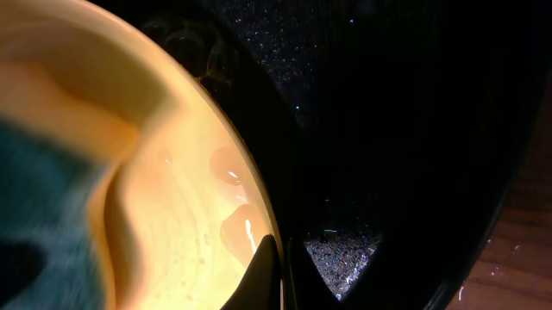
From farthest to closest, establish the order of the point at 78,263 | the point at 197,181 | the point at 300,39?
the point at 78,263 > the point at 197,181 > the point at 300,39

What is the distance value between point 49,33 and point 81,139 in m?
0.043

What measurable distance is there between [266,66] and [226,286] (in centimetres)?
8.7

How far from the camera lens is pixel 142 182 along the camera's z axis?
11.4cm

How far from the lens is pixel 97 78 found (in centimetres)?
11.1

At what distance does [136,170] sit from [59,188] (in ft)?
0.153

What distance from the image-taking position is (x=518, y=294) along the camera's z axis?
8.8 centimetres

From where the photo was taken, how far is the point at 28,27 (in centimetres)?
10.9

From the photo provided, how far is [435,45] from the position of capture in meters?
0.077

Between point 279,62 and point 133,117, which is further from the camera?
point 133,117

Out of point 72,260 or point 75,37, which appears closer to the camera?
point 75,37

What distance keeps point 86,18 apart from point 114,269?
110 mm

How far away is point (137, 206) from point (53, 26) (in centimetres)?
7.7

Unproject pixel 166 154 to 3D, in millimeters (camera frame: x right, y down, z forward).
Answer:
(-42, 0, 108)

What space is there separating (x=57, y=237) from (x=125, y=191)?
53mm

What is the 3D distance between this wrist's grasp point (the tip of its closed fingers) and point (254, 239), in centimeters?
1.2

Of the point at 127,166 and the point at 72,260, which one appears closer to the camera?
the point at 127,166

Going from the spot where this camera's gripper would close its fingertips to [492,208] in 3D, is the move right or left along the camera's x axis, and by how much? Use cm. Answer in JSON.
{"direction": "right", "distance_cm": 6.5}

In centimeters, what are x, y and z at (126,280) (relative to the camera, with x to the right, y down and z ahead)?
(-7.0, 6.0, 13.2)

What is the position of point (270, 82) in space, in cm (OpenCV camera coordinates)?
(-0.1, -2.4, 9.2)

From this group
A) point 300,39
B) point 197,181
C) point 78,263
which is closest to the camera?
point 300,39

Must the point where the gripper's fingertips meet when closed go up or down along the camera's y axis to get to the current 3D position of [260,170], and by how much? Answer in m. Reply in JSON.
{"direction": "up", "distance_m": 0.029}

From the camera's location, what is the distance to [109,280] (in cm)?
13.5

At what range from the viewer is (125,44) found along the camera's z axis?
100 mm

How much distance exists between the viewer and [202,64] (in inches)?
3.77

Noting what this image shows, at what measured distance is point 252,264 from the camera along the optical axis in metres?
0.072

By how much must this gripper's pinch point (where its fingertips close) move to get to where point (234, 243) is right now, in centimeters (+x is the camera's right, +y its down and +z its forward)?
(-1.5, -0.1, 1.2)
